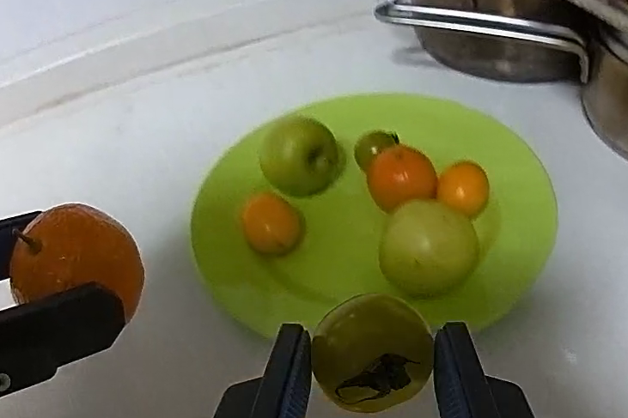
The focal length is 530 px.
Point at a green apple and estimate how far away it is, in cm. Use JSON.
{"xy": [300, 153], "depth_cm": 31.9}
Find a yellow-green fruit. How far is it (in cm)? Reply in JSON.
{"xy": [371, 350], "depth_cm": 11.9}
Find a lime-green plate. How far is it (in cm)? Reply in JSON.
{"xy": [332, 265], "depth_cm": 29.8}
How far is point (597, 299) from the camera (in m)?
0.273
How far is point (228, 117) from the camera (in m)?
0.431
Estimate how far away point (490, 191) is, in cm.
32.6
